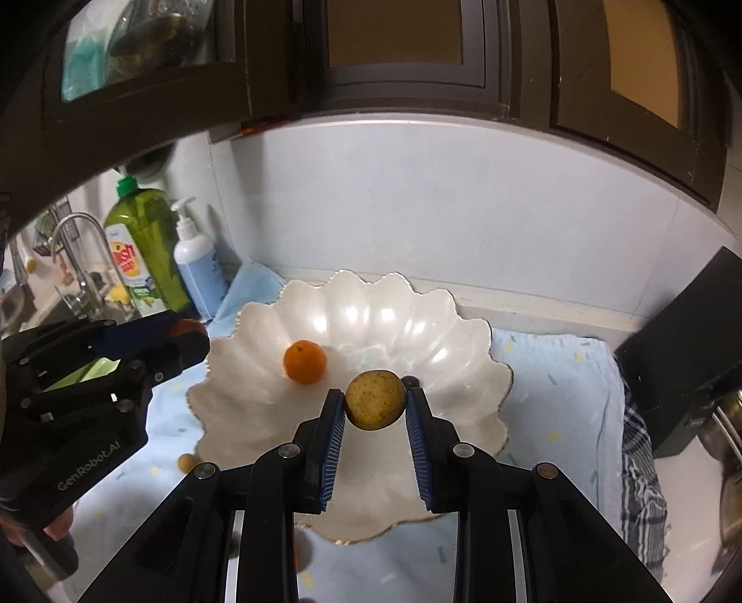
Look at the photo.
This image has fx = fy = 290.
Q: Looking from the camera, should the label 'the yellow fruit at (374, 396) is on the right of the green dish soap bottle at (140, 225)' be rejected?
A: no
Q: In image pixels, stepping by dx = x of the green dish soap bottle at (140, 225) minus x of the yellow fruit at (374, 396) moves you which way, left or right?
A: left
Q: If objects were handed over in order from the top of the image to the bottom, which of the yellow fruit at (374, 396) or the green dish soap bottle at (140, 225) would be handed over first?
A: the green dish soap bottle
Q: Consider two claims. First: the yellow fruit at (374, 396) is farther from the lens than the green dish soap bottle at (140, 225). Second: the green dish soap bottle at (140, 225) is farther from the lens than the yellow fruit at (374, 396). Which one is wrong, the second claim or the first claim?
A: the first claim
